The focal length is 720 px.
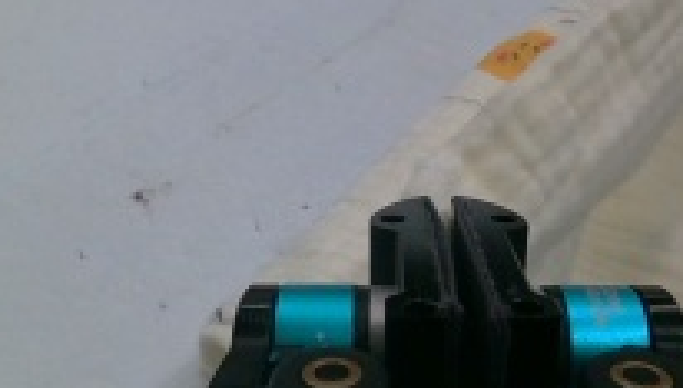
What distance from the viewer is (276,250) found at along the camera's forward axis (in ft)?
0.72

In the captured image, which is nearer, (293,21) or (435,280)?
(435,280)

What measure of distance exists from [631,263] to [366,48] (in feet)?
0.45

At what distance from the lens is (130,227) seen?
22.2cm

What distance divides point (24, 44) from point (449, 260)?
0.24 metres

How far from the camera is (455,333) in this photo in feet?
0.27

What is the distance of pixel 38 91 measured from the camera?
0.872ft

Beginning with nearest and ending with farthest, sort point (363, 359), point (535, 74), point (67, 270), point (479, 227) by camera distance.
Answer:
point (363, 359) → point (479, 227) → point (535, 74) → point (67, 270)

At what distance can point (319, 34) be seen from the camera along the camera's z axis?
0.983 feet

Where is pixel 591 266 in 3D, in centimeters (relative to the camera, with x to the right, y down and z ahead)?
(7.7, 2.3, 21.9)

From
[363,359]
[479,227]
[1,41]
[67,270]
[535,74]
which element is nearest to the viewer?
[363,359]

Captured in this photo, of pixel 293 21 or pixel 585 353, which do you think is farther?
pixel 293 21

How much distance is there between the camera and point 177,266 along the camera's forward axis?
0.696ft

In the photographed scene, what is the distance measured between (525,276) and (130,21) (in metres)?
0.25

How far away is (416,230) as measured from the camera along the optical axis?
0.10m

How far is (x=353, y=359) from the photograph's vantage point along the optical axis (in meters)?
0.07

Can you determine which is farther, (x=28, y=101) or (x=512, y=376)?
(x=28, y=101)

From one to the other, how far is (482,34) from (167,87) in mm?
132

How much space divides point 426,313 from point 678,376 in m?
0.03

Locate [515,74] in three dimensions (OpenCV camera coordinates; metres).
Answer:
(0.045, -0.031, 0.187)

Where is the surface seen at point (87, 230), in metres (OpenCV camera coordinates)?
(-0.077, 0.011, 0.221)

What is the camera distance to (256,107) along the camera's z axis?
10.42 inches
